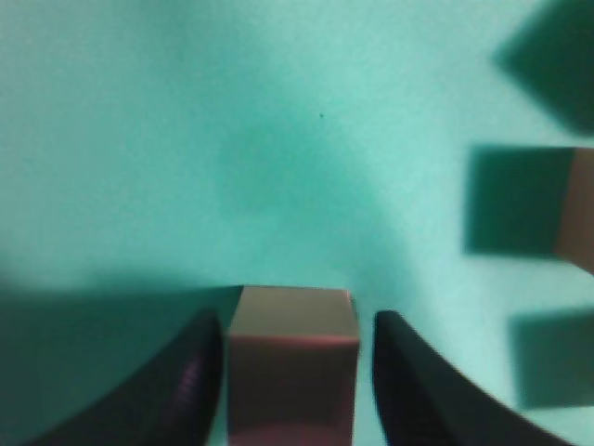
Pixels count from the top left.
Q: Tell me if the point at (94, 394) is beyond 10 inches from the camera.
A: no
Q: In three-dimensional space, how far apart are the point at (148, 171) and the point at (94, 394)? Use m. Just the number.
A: 0.072
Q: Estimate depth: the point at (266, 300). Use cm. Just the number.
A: 11.8
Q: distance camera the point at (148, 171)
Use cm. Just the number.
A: 12.8
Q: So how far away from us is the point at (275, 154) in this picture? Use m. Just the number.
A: 0.124
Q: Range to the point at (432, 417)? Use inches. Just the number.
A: 3.0
